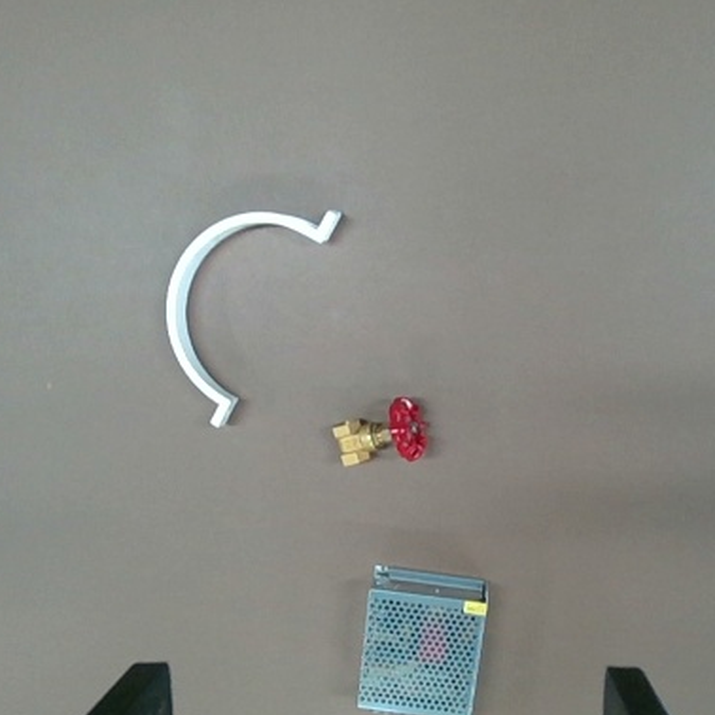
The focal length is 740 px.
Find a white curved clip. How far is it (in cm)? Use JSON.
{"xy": [193, 256], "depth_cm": 58.3}
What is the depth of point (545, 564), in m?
0.638
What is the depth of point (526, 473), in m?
0.624
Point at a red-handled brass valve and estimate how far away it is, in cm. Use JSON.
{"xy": [358, 435], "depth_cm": 59.9}
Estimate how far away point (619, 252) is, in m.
0.590
